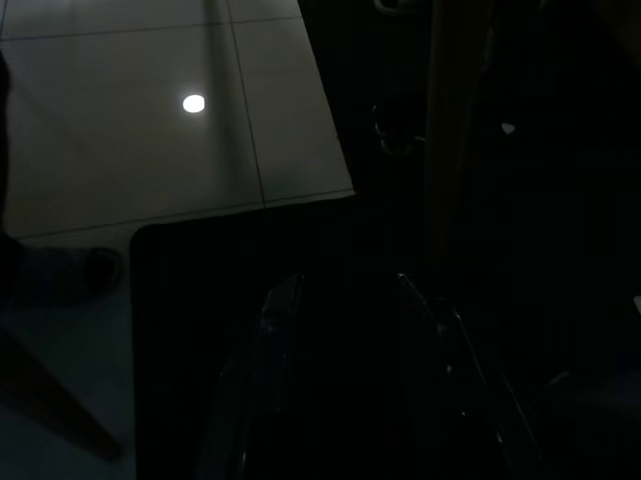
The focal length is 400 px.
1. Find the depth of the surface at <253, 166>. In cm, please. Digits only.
91.1
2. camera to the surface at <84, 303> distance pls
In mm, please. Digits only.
747
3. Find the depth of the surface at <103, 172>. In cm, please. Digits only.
88.5
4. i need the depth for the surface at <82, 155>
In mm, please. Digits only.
899
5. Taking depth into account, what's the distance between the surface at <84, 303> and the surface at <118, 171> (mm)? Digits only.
305
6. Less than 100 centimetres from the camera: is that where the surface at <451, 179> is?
yep
